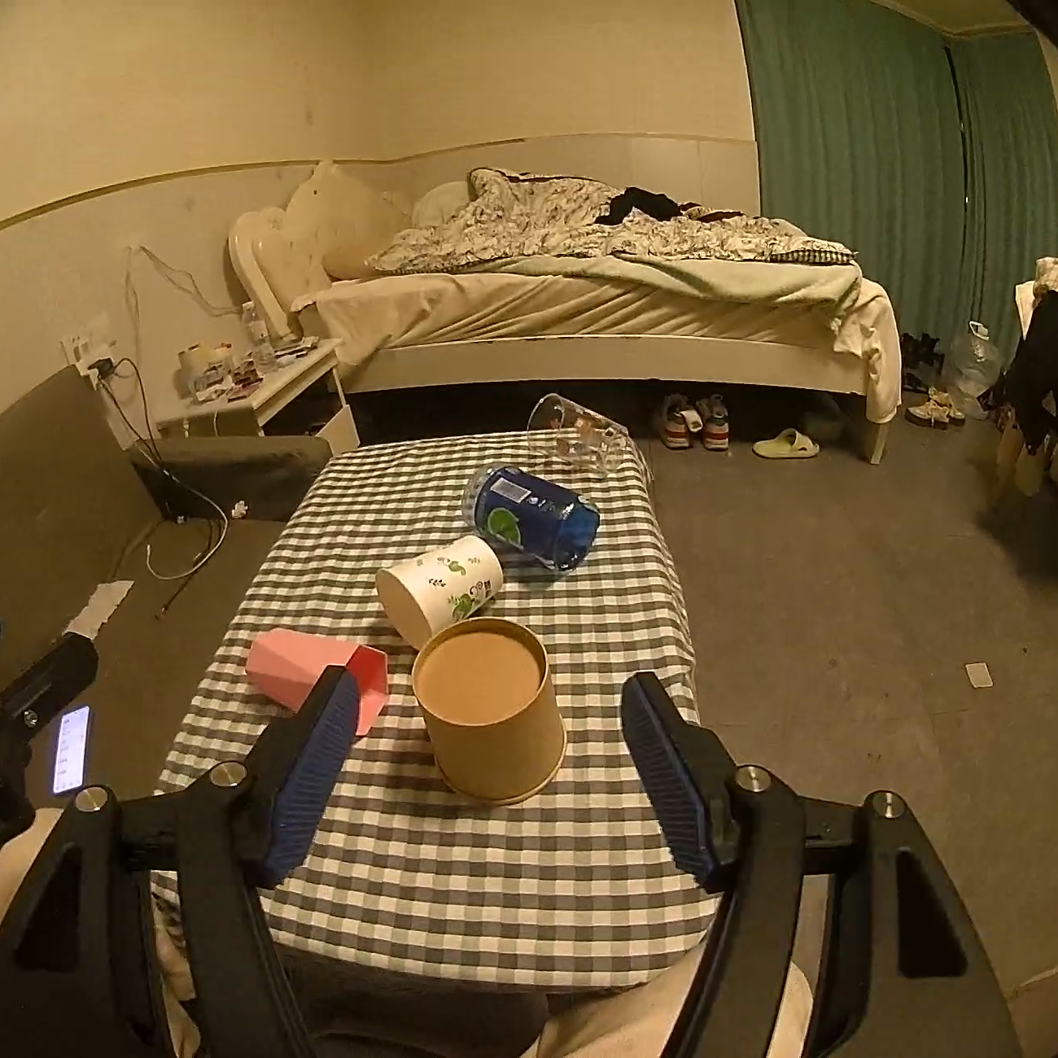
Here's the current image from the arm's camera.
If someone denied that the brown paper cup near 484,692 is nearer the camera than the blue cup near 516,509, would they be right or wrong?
wrong

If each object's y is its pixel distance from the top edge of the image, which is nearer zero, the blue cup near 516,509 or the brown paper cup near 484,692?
the blue cup

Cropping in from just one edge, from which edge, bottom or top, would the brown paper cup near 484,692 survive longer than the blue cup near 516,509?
top

